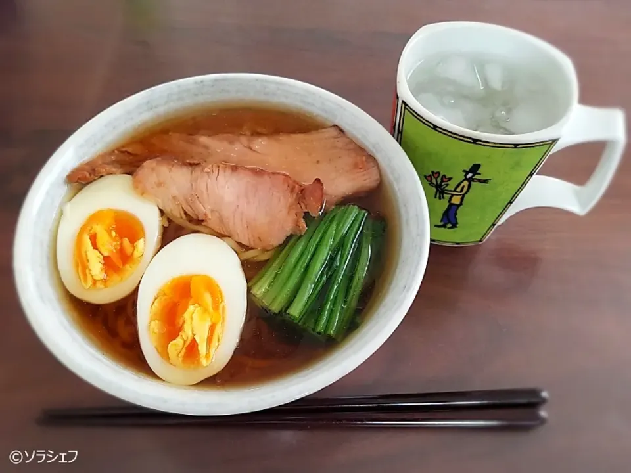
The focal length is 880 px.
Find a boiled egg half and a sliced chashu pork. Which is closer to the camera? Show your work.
Boiled egg half: at (191, 308), depth ≈ 34.6 cm
Sliced chashu pork: at (254, 152), depth ≈ 39.2 cm
Comparison: 34.6 < 39.2
Closer: boiled egg half
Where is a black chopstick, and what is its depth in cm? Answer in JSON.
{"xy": [330, 412], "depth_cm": 35.0}
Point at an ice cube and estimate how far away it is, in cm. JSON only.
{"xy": [442, 108], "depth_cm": 36.1}
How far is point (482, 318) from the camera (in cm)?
38.0
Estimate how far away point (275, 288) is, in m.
0.363
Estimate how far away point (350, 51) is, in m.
0.462
